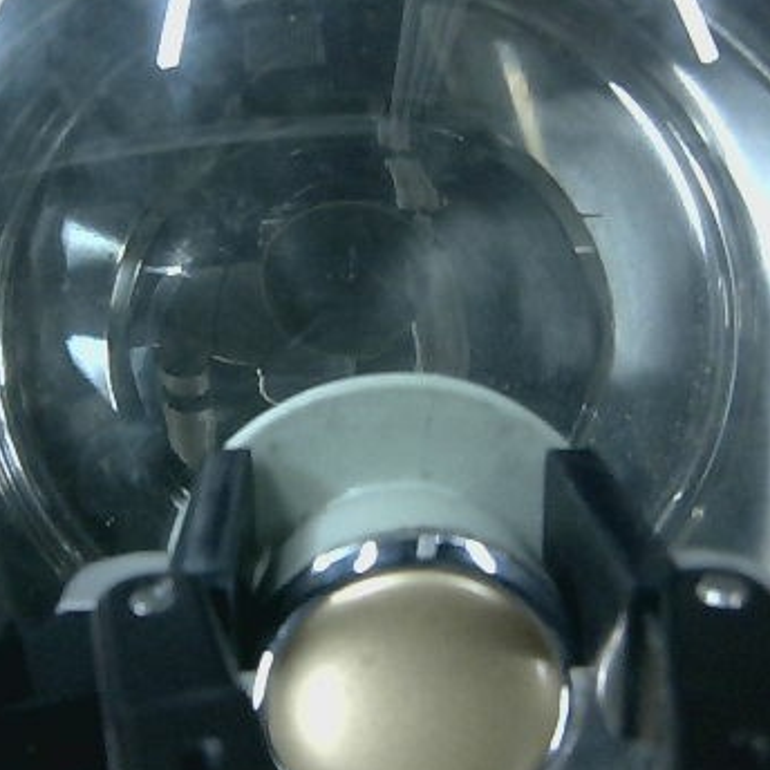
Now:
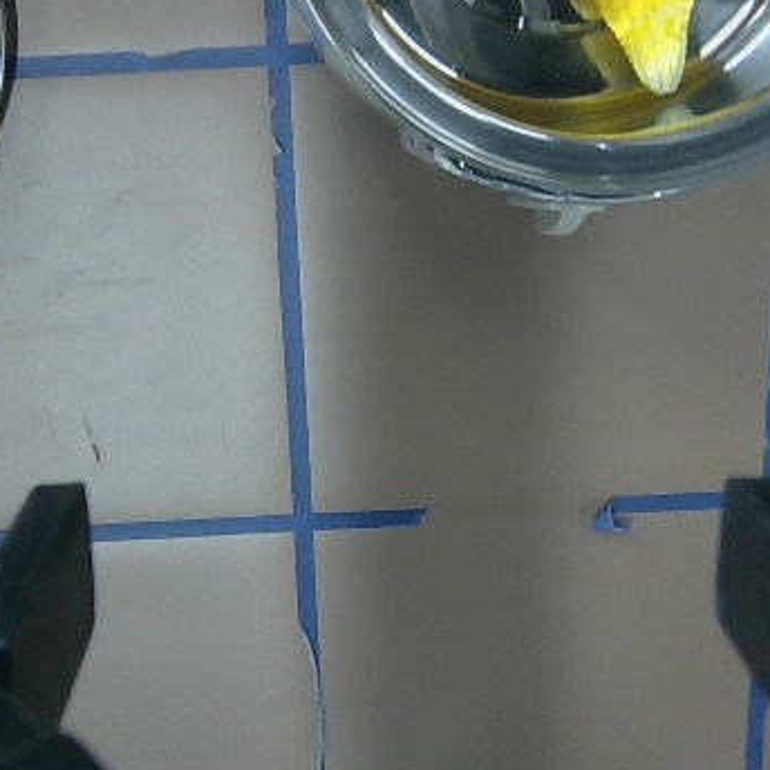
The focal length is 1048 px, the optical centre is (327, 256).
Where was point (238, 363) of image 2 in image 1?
out of view
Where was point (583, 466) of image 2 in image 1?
out of view
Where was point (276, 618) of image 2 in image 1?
out of view
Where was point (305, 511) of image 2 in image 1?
out of view
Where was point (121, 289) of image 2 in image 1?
out of view
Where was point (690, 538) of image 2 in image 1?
out of view
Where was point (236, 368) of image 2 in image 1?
out of view
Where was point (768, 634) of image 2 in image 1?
on the gripper
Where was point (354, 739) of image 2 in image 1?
out of view
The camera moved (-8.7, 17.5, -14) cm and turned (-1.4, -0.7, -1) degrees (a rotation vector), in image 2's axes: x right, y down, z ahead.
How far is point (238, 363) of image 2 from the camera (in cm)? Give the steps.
Match in image 1: out of view, so can't triangulate
Depth ≈ 51.9 cm
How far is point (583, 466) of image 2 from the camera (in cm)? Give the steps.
Match in image 1: out of view, so can't triangulate
Depth ≈ 53.3 cm
